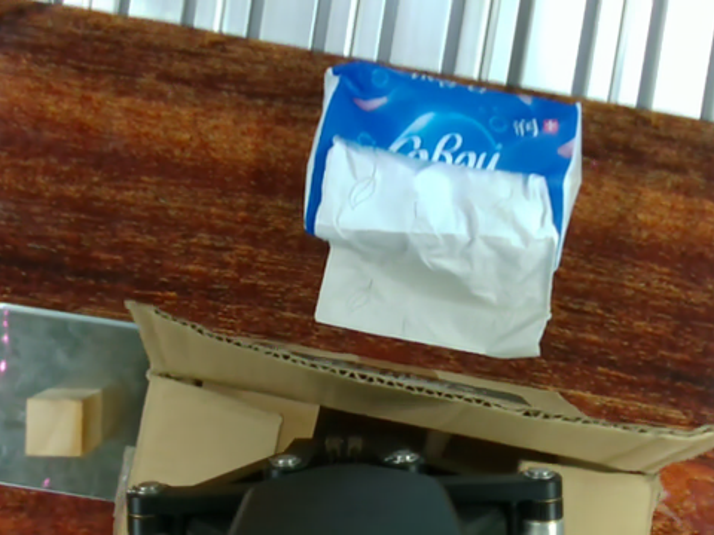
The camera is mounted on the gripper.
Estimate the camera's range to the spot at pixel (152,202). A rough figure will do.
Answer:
41 centimeters
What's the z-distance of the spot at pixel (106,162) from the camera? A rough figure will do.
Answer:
41 centimeters
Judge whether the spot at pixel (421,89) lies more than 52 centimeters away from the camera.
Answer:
no
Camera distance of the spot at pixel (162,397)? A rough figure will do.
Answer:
26 centimeters
